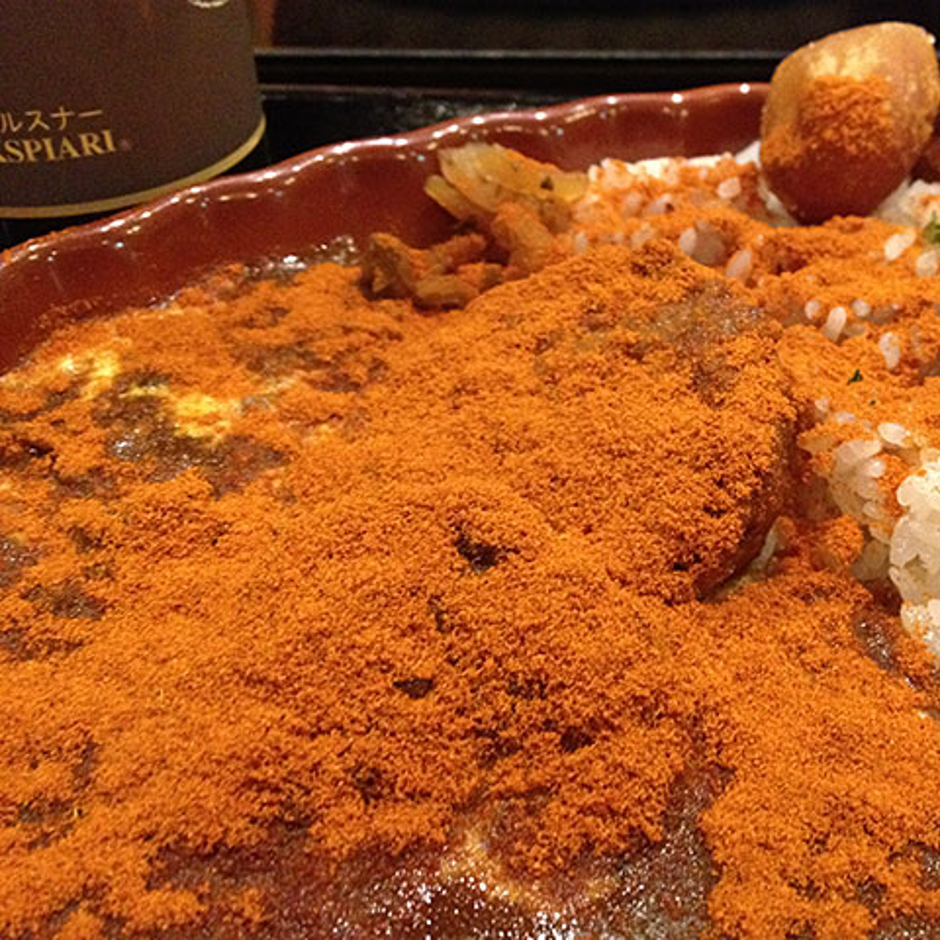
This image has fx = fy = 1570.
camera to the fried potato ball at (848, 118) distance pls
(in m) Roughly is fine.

about 0.29 m

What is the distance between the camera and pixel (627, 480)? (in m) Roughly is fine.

about 0.23 m

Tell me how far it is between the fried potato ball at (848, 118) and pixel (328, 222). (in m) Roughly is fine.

about 0.10 m

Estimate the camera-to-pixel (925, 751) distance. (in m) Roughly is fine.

about 0.22 m

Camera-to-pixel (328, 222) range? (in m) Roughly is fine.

about 0.30 m

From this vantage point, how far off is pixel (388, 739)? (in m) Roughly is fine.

about 0.21 m

